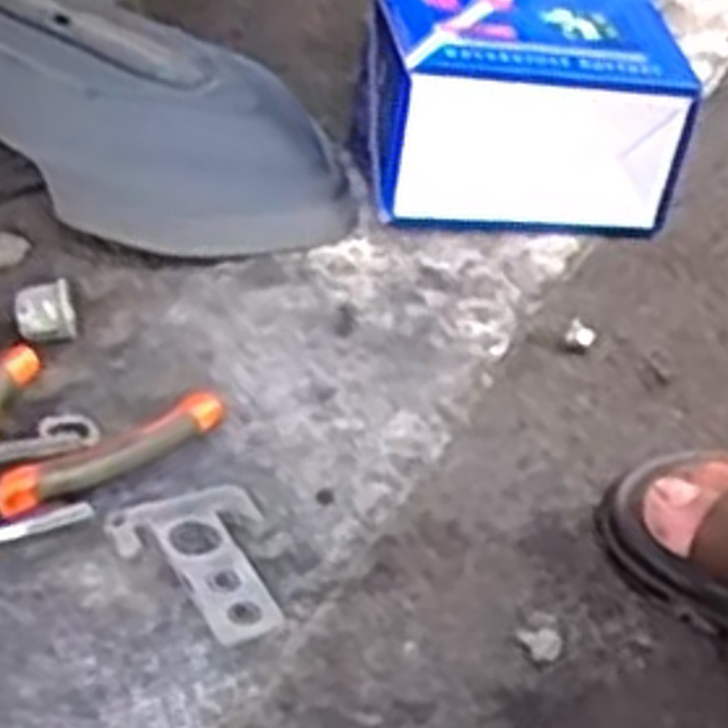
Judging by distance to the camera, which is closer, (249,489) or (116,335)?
(249,489)

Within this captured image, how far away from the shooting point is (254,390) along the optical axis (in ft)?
2.337

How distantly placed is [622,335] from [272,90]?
0.238m

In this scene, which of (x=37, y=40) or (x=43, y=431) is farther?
(x=37, y=40)

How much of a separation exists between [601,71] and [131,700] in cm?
41.7

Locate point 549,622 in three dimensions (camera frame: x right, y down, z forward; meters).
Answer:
(0.071, 0.099, 0.613)

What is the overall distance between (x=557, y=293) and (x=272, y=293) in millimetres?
144

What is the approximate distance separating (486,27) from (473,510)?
276 mm

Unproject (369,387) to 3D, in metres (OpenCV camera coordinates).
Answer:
(0.002, 0.011, 0.724)

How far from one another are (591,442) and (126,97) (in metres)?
0.288

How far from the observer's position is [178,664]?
0.574 m

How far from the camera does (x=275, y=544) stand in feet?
2.072

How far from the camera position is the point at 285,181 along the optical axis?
81.5cm

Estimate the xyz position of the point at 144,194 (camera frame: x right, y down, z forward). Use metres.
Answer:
(-0.105, -0.081, 0.783)

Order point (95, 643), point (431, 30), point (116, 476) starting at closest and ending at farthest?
point (95, 643) < point (116, 476) < point (431, 30)

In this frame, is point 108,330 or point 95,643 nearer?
point 95,643

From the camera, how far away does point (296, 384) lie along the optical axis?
0.719m

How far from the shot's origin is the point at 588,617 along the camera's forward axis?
61.9 cm

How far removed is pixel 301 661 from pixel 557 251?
328mm

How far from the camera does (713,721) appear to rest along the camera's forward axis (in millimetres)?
582

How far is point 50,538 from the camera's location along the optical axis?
1.988ft

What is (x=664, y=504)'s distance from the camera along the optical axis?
62.3 cm

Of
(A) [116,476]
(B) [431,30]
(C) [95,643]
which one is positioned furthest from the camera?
(B) [431,30]
